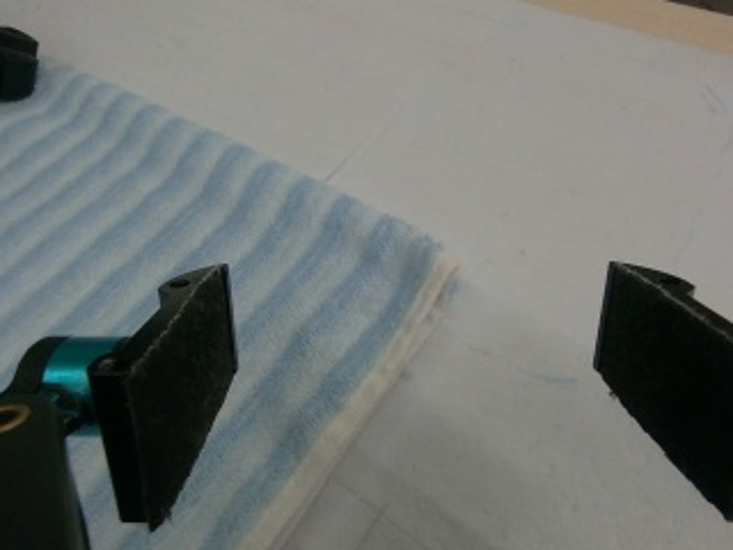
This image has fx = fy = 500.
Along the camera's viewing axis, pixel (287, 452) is 15.0 centimetres out.
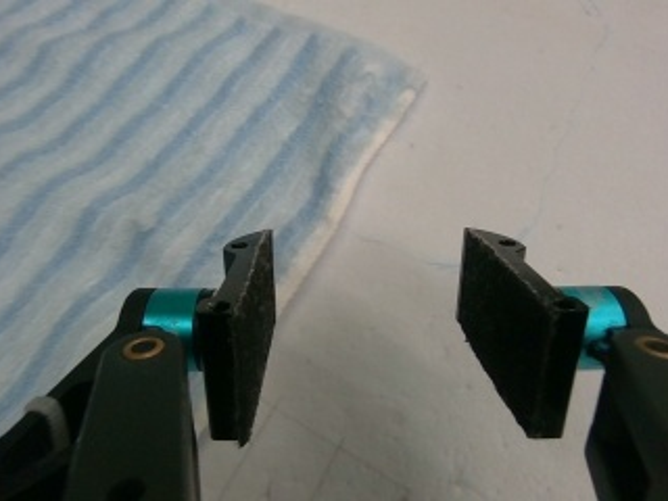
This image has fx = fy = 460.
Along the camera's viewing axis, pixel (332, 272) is 14.0 centimetres out.
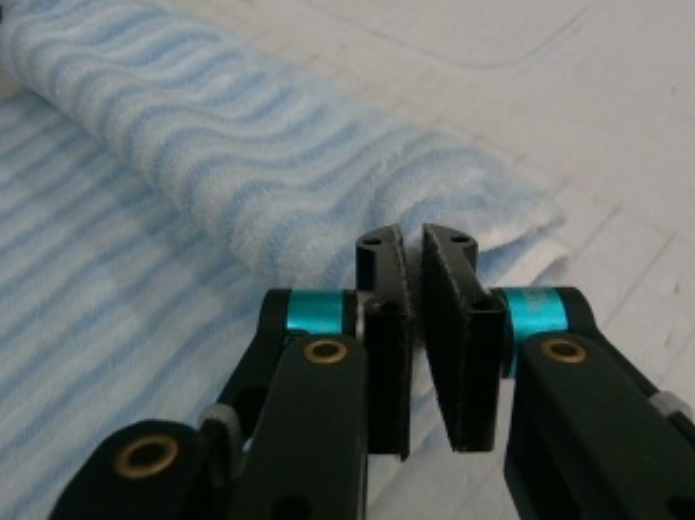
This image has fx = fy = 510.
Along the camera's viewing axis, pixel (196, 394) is 15.2 centimetres out.
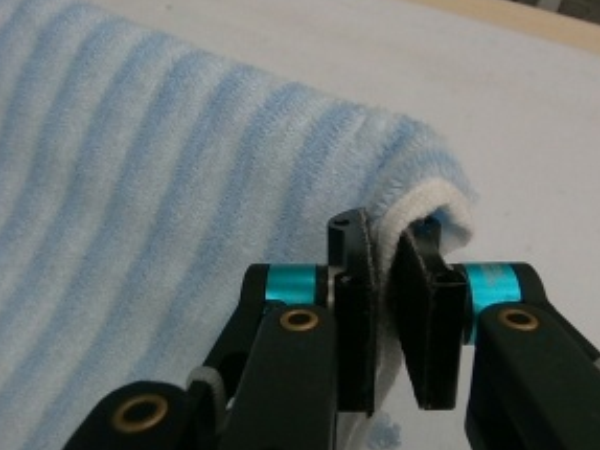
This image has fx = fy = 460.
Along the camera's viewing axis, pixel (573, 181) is 20.2 centimetres out.
